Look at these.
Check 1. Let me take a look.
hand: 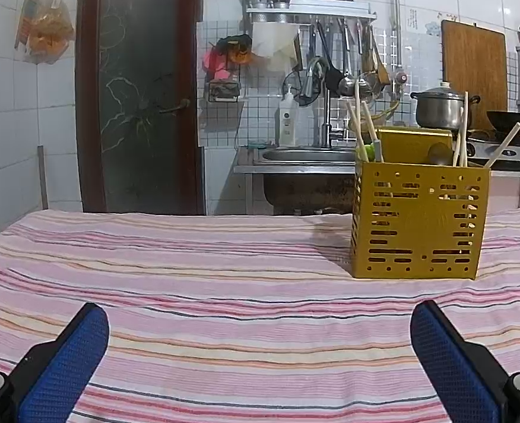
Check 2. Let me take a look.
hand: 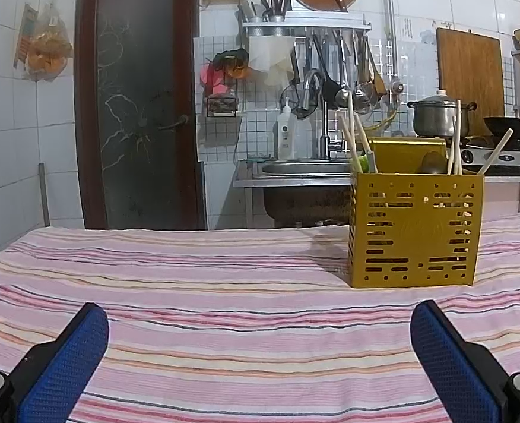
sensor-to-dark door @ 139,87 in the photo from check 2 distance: 1.650m
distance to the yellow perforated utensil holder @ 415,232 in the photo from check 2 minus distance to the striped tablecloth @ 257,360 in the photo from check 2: 0.102m
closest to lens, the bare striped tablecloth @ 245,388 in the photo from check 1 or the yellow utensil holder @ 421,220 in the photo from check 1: the bare striped tablecloth
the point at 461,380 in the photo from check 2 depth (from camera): 0.069m
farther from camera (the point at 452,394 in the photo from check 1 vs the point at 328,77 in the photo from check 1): the point at 328,77 in the photo from check 1
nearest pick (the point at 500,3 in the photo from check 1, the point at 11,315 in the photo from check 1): the point at 11,315 in the photo from check 1
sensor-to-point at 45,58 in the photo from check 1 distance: 1.549m
